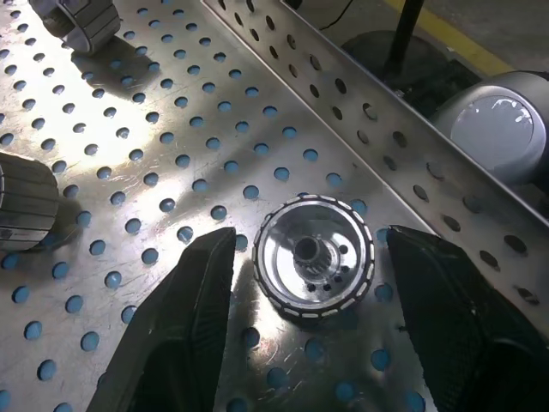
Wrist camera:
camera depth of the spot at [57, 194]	128 millimeters
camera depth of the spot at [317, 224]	111 millimeters
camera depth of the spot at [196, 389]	65 millimeters
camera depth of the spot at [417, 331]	87 millimeters
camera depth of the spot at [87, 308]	115 millimeters
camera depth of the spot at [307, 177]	133 millimeters
